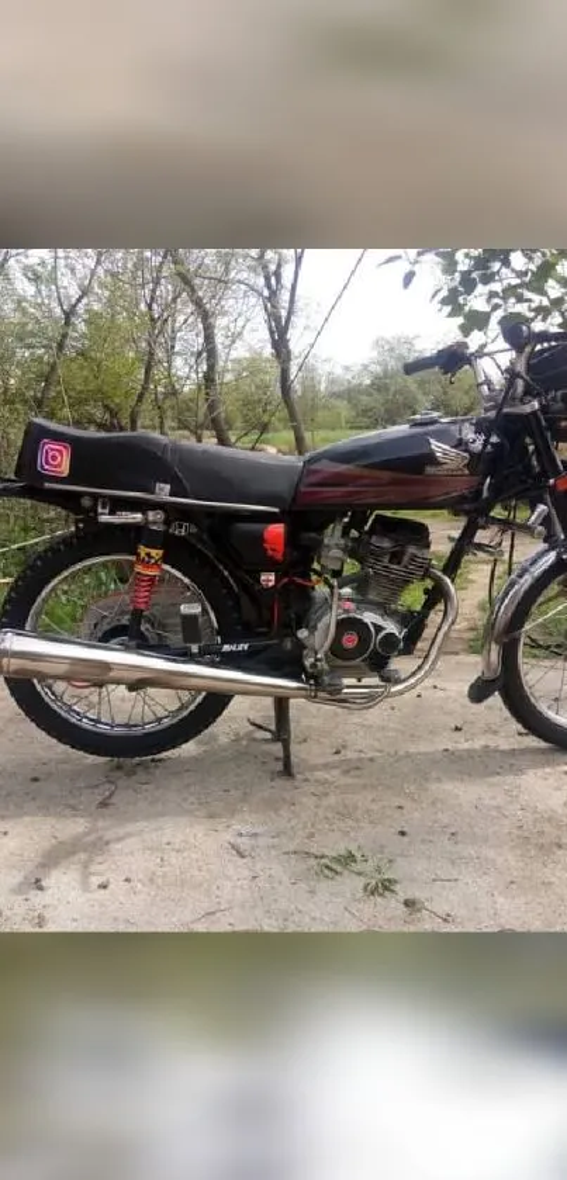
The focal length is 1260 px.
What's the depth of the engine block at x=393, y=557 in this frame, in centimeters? around 328.4 centimeters
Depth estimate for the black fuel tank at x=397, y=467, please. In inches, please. around 124.2 inches
